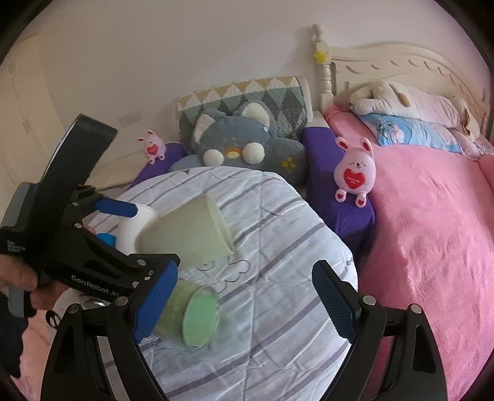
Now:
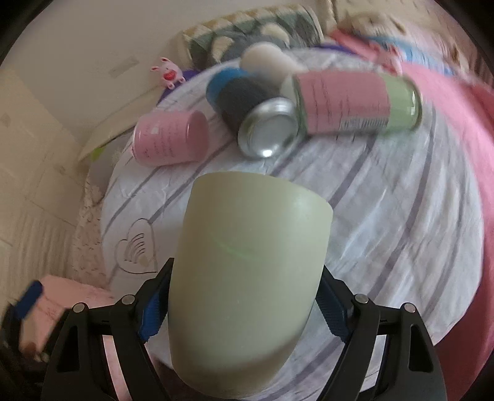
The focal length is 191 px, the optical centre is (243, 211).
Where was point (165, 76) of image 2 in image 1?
[148, 149]
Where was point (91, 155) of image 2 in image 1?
hidden
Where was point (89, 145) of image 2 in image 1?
[91, 182]
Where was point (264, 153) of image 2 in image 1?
hidden
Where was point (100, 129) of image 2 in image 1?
[103, 170]
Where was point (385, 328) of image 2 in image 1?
on the gripper
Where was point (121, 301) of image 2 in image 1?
on the gripper
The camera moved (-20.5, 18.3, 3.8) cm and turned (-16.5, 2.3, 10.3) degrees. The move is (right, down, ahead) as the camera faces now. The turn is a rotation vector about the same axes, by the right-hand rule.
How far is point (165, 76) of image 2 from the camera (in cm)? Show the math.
Same point in image 1: (148, 149)
Lens distortion: too large to triangulate
Depth ≈ 63.9 cm
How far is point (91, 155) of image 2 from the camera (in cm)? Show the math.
Same point in image 1: hidden, so can't triangulate
Depth ≈ 104.0 cm
